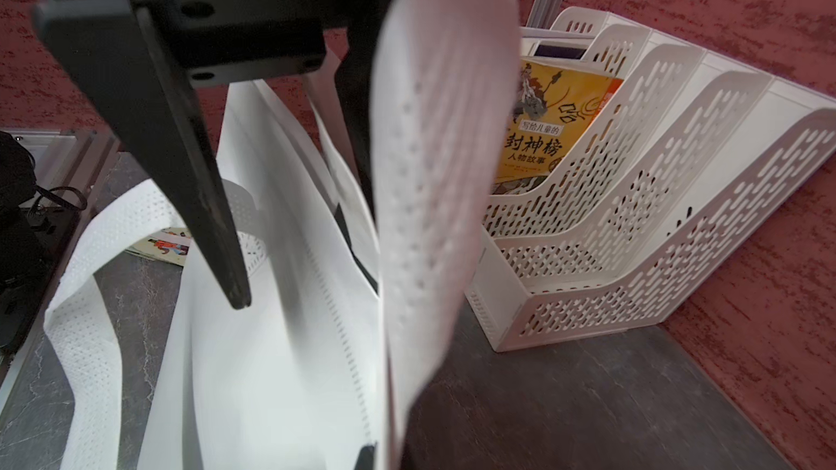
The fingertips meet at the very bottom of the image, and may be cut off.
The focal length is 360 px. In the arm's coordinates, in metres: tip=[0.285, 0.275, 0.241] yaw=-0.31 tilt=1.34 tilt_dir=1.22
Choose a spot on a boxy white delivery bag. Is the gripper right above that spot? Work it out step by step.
Boxy white delivery bag: at (262, 379)
Spot straight below the gripper: (384, 466)
Error right in the image ≈ -0.043 m
Error up in the image ≈ 0.041 m
Image right, in the arm's axes = (cos(yaw), sin(yaw)) = (cos(-0.31), sin(-0.31)) = (0.952, -0.305)
Image up, in the arm's axes = (-sin(yaw), cos(yaw)) = (0.305, 0.952)
Move = error right × image right + error up × image up = -0.043 × (0.952, -0.305) + 0.041 × (0.305, 0.952) = (-0.028, 0.052) m
Target = tip + move = (0.285, 0.275) + (-0.028, 0.052) = (0.257, 0.327) m
Distance to move = √((-0.028)² + 0.052²) = 0.059 m
Lined up (within 0.02 m)? 0.059 ≥ 0.02, so no
